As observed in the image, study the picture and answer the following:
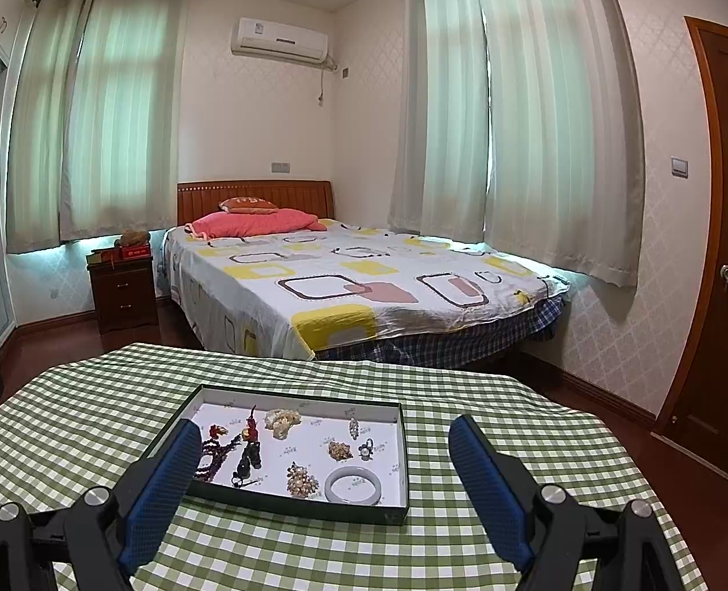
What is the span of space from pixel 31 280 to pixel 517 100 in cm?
331.8

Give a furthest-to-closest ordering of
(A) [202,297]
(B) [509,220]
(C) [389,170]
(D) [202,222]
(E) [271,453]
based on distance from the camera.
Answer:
1. (C) [389,170]
2. (D) [202,222]
3. (B) [509,220]
4. (A) [202,297]
5. (E) [271,453]

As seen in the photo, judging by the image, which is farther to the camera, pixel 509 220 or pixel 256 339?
pixel 509 220

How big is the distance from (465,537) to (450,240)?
1880 millimetres

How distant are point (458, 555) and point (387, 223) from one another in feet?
8.100

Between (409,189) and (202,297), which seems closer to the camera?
(202,297)

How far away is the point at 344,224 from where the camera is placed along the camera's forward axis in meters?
2.924

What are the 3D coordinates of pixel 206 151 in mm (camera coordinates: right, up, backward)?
(-1184, 1163, -2394)

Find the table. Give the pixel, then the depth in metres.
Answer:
(333, 579), 0.257 metres

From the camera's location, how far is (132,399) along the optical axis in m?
0.502

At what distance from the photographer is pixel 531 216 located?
1.611m

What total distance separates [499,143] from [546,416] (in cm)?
160.0

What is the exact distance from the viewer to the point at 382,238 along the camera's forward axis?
7.267ft

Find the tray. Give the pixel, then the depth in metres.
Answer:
(394,513), 0.322 metres

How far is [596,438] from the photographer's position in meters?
0.481

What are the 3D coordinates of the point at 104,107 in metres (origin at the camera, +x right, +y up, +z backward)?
(-1.748, 1.408, -1.713)

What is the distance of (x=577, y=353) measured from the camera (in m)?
1.558

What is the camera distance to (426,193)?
82.71 inches

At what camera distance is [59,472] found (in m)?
0.298
